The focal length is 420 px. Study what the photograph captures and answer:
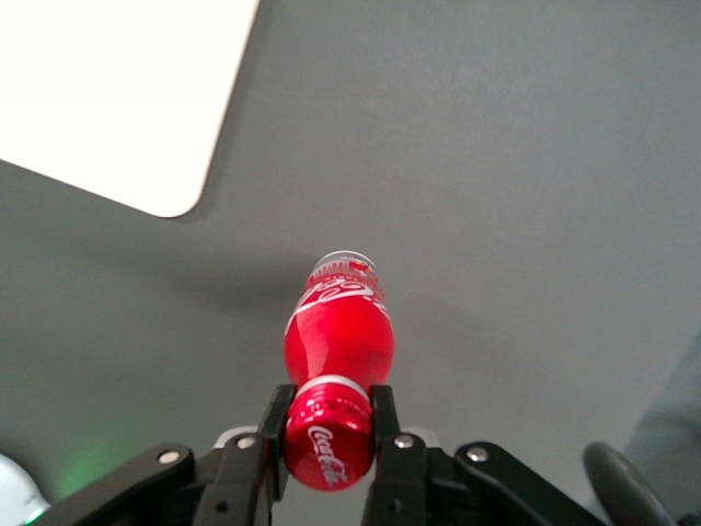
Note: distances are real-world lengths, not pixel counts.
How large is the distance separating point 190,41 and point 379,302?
0.976ft

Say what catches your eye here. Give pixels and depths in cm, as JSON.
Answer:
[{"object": "bottle", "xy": [337, 329], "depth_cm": 16.6}, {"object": "tray", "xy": [121, 99], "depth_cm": 36.1}]

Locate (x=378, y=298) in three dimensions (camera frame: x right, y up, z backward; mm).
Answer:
(11, -17, -200)

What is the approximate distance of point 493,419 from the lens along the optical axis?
18.21 inches

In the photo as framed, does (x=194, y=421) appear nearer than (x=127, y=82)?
No

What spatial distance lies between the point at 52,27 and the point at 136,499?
408mm

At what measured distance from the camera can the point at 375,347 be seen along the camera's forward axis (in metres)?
0.167

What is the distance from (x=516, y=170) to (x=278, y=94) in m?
0.223

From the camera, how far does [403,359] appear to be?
43.8 cm

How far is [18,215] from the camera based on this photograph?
38.4 centimetres

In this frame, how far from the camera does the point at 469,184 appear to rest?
0.388m

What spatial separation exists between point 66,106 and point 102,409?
0.303m

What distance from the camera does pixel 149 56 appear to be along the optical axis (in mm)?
353

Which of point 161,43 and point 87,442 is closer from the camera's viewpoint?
point 161,43

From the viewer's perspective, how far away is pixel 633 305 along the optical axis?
16.75 inches

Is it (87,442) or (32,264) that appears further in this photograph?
(87,442)

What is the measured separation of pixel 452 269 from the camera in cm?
41.1

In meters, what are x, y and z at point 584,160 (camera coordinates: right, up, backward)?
(0.210, 0.095, -0.385)
